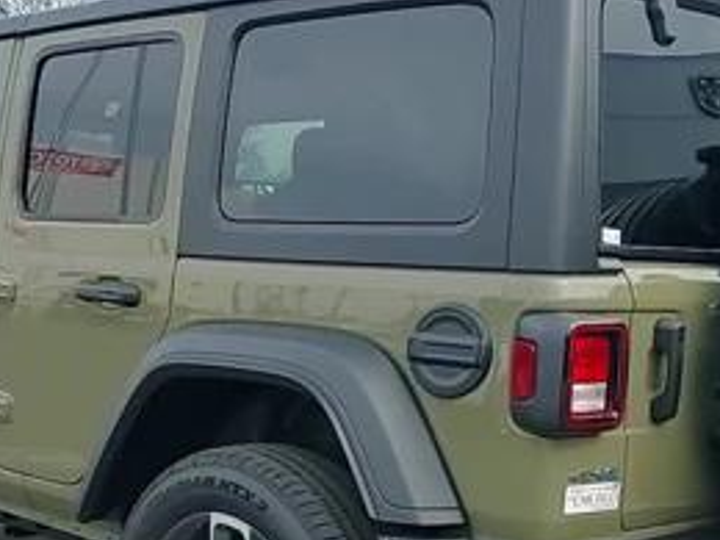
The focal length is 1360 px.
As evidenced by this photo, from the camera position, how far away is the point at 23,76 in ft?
13.0

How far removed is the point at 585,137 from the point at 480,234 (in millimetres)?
274

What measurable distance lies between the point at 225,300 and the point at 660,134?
1.03 m

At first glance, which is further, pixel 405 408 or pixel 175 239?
pixel 175 239

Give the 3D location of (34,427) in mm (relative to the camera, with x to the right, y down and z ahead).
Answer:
(-906, 438, 3715)

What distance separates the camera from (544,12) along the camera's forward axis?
2.78 meters

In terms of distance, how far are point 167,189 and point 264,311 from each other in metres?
0.51

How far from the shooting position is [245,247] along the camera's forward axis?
3205 millimetres

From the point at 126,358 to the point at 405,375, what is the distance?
90cm

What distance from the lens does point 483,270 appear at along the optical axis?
2.76 m

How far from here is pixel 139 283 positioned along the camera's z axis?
3.41 m

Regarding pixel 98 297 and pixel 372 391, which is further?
pixel 98 297

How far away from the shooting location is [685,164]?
124 inches

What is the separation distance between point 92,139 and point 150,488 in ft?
3.38

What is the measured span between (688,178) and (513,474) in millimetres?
881

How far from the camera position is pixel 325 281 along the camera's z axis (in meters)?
3.01

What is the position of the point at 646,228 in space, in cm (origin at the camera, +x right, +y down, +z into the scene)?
(61, -9, 302)

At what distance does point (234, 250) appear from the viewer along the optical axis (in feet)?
10.6

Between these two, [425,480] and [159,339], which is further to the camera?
[159,339]

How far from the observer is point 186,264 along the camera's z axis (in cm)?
331

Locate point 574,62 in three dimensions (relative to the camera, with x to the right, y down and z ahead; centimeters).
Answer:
(41, -40, 275)
